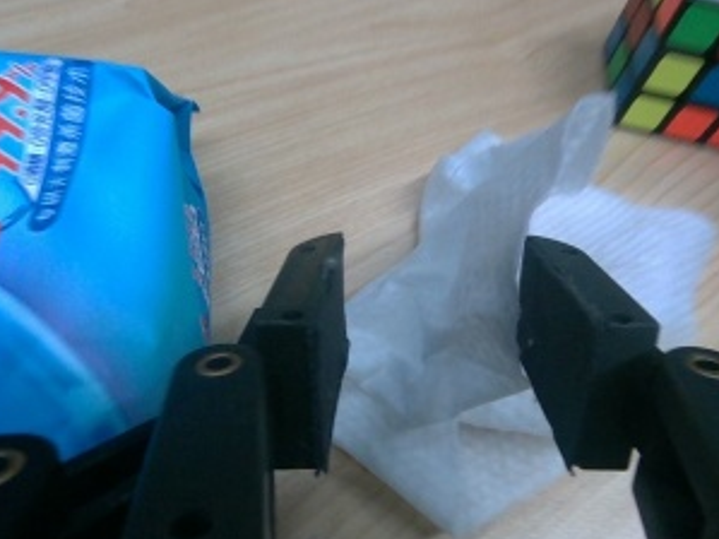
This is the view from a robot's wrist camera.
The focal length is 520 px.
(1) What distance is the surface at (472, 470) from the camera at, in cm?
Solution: The depth is 13.5 centimeters.
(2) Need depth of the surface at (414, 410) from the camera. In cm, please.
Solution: I'd estimate 12.9 centimeters.
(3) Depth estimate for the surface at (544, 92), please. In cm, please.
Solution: Looks like 21.6 centimeters.
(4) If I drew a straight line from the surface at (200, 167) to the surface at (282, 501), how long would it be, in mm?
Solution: roughly 111 millimeters
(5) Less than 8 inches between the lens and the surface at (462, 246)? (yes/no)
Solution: Yes
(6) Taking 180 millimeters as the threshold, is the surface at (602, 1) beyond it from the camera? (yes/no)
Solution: Yes
